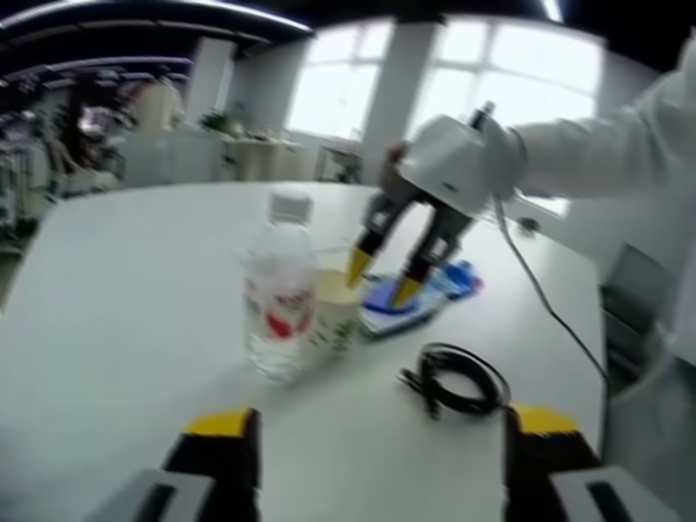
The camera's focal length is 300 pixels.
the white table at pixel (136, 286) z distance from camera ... 35 centimetres.
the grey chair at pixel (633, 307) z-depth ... 119 centimetres.
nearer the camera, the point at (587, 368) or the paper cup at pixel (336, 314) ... The paper cup at pixel (336, 314).
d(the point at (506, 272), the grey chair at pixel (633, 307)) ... 146 centimetres.
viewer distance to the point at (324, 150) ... 323 centimetres.
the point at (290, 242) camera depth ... 22 centimetres.
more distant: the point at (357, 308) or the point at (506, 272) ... The point at (506, 272).
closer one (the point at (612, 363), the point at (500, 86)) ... The point at (612, 363).
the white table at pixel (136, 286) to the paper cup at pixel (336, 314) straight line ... 30 centimetres.
